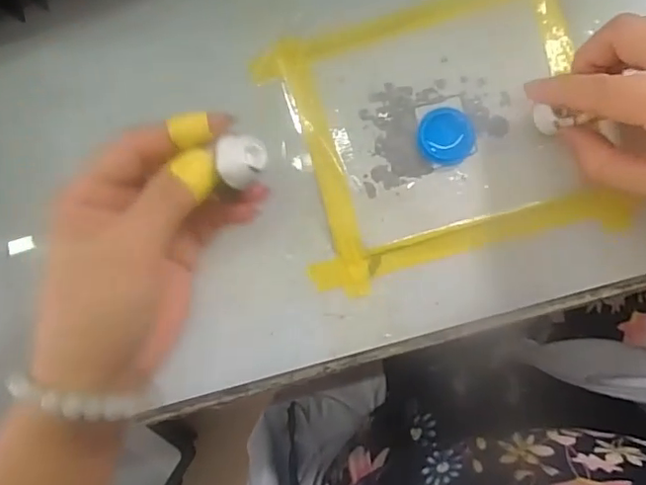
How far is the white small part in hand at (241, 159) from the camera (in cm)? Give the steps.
Endpoints: (241, 135), (241, 190)
Actual size ≈ 2.3 cm
Size in the image = 190 - 135 = 55 px
Focal length ≈ 570 px
Distance = focal length · actual size / size in the image = 570 · 2.3 / 55 = 23.8 cm
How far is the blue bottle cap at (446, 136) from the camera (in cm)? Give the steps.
Endpoints: (415, 135), (476, 135)
Actual size ≈ 3.2 cm
Size in the image = 476 - 415 = 61 px
Distance = focal length · actual size / size in the image = 570 · 3.2 / 61 = 29.9 cm
